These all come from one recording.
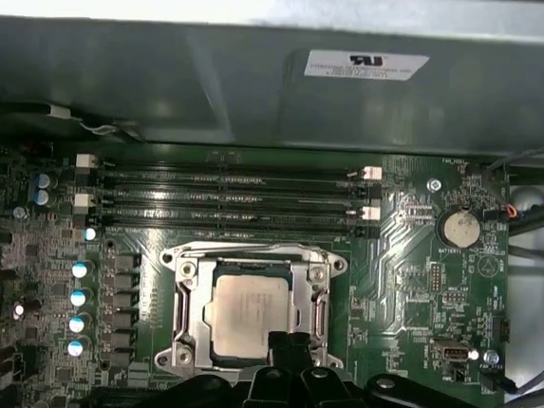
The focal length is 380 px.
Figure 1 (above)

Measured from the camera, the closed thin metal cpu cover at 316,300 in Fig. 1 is 0.20 meters away.
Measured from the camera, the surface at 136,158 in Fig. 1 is 0.20 meters away.
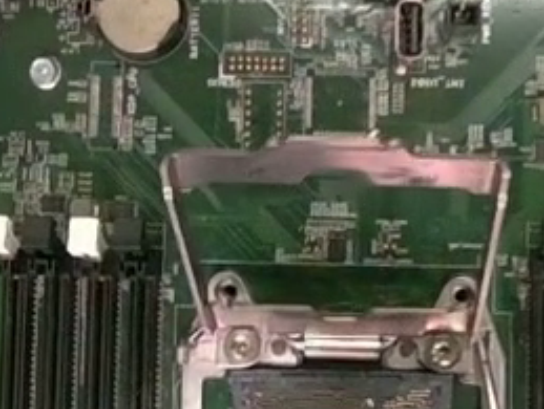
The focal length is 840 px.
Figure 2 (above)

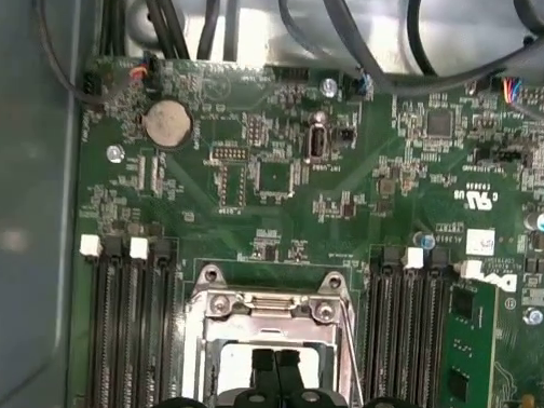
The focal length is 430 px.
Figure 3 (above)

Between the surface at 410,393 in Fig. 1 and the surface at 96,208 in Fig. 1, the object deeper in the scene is the surface at 96,208 in Fig. 1.
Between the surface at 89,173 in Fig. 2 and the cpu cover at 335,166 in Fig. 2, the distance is 0.06 meters.
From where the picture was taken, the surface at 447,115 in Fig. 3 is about 0.20 meters away.
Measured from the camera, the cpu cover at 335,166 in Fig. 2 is 0.20 meters away.
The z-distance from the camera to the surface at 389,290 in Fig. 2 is 0.20 meters.
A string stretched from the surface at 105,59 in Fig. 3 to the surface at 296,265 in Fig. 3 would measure 0.13 meters.
